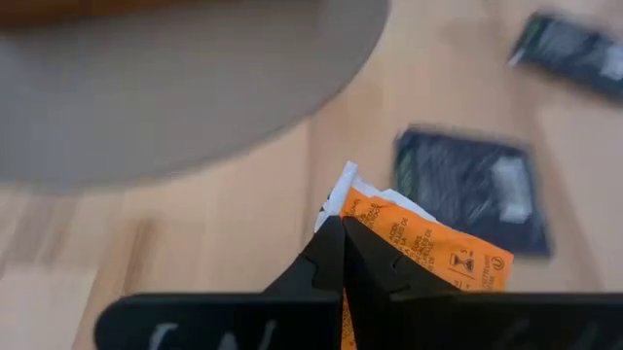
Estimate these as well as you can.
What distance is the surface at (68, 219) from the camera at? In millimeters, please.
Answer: 150
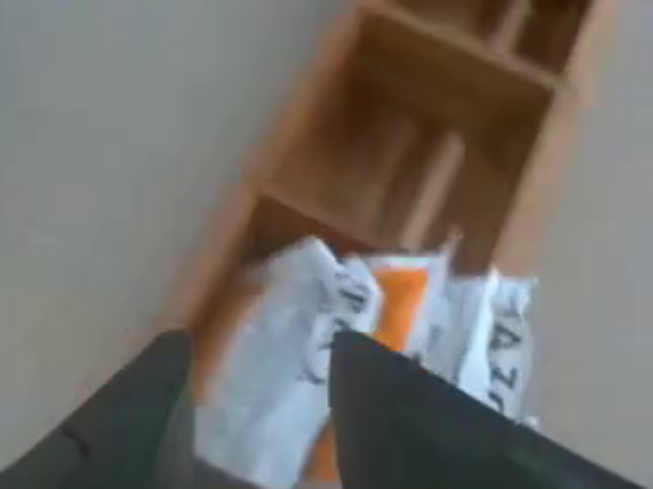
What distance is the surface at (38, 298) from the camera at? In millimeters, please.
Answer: 232
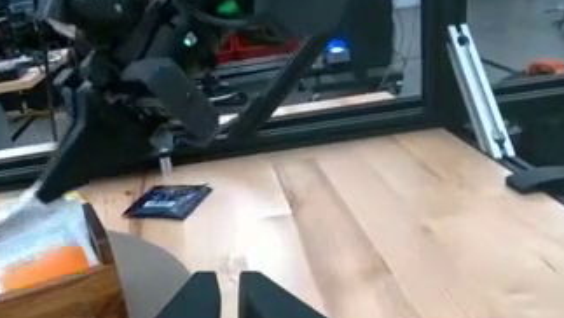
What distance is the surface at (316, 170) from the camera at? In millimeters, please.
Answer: 576
